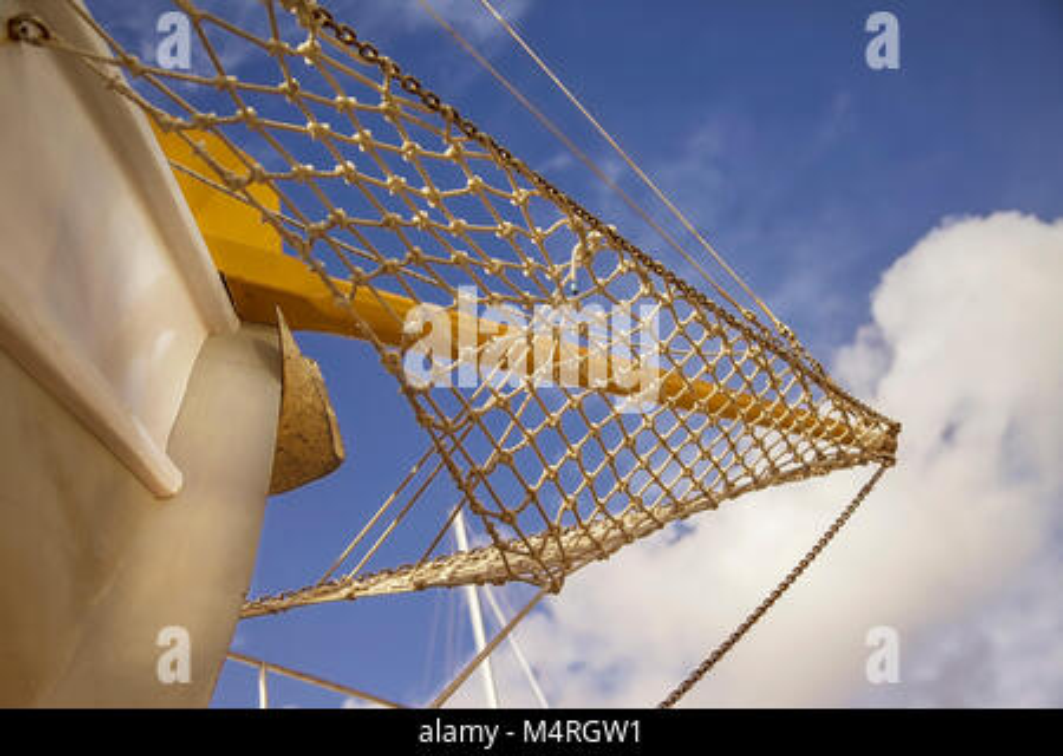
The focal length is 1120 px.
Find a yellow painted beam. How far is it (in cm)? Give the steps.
Pixel: (386, 310)
Edges: (159, 140), (889, 445)
Size in pixels = sqrt((889 - 159)^2 + (445 - 140)^2) = 791 px
Real size ≈ 279.6 cm
Distance = focal length * real size / size in pixels = 1120 * 279.6 / 791 = 395.9 cm
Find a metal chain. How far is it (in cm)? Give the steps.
Pixel: (771, 596)
Edges: (667, 707), (889, 466)
Size in pixels = sqrt((889 - 667)^2 + (707 - 466)^2) = 328 px
Real size ≈ 145.2 cm
Distance = focal length * real size / size in pixels = 1120 * 145.2 / 328 = 495.8 cm
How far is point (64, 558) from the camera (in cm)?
319.6
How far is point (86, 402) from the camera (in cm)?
324.1
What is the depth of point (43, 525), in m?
3.125
